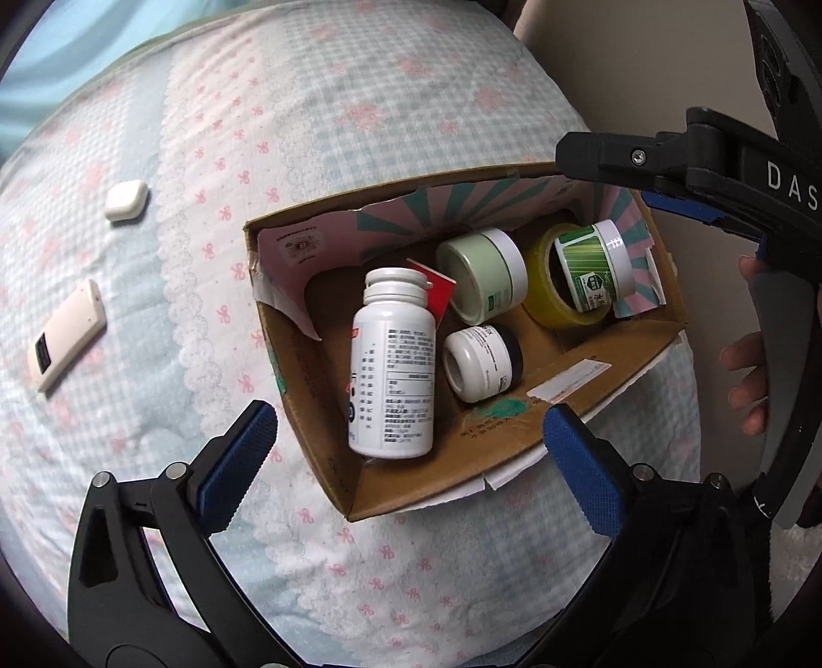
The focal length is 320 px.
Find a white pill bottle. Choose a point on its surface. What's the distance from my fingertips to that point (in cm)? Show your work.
Where the fingertips would meet: pixel (411, 399), depth ≈ 13.1 cm
White pill bottle: pixel (392, 330), depth ≈ 16.7 cm
Ahead = object depth − fingertip depth = 16.7 − 13.1 = 3.6 cm
Right of the fingertips ≈ -1.0 cm
Down from the fingertips ≈ -2.8 cm
Straight-line distance = √(ahead² + right² + down²) = √(3.6² + (-1.0)² + (-2.8)²) = 4.7 cm
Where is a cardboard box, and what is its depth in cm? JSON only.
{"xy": [478, 437], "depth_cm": 18.8}
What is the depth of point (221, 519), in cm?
6.4
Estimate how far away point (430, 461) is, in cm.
17.9
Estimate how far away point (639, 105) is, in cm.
37.8
